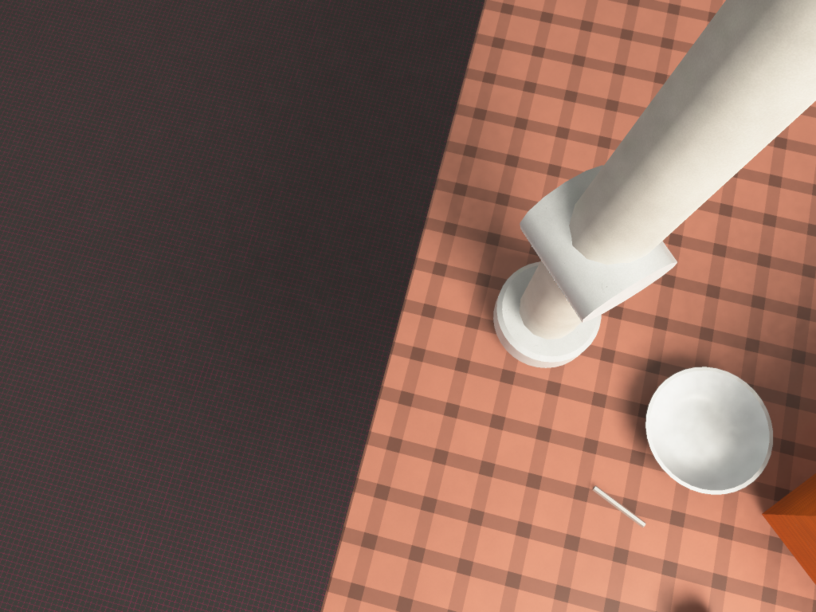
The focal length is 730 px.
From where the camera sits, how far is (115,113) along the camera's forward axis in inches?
66.97

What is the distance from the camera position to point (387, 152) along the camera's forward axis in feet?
5.48

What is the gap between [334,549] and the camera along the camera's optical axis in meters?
1.45

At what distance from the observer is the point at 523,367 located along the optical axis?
2.066 ft

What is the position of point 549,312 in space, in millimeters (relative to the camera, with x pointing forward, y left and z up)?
(532, -103, -5)

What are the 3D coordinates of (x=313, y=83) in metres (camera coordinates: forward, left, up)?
(1.718, 0.223, 0.525)

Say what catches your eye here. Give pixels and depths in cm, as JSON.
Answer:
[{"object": "bowl", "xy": [709, 430], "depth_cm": 61.1}]

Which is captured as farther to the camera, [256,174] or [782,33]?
[256,174]

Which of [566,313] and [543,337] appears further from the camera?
[543,337]

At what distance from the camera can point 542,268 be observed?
500 mm

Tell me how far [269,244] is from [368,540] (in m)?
1.11

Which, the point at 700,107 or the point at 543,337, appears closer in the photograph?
the point at 700,107

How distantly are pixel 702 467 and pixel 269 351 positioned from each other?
1.09 m

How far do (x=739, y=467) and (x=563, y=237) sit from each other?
0.30m

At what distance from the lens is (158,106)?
1.71m

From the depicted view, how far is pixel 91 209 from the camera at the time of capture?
1.64 meters

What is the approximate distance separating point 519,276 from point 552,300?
0.358 ft

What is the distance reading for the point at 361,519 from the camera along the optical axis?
1.963 feet
